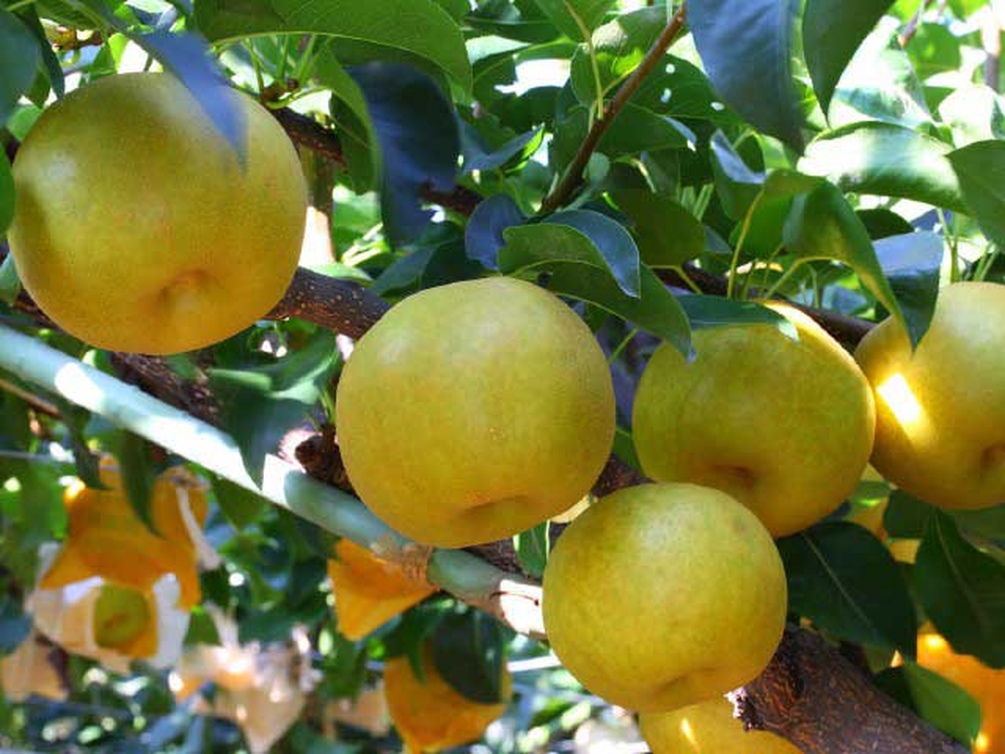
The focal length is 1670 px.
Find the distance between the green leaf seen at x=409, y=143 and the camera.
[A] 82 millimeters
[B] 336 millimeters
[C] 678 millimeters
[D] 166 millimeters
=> C
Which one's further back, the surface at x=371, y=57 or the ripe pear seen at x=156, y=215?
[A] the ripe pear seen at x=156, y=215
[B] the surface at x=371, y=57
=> B
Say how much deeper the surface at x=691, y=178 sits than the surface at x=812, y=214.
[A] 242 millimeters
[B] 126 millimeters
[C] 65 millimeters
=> B
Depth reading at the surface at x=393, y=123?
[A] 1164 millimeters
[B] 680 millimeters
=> B
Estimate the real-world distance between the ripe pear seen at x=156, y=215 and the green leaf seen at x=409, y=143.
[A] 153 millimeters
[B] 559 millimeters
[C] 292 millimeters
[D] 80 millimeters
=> A
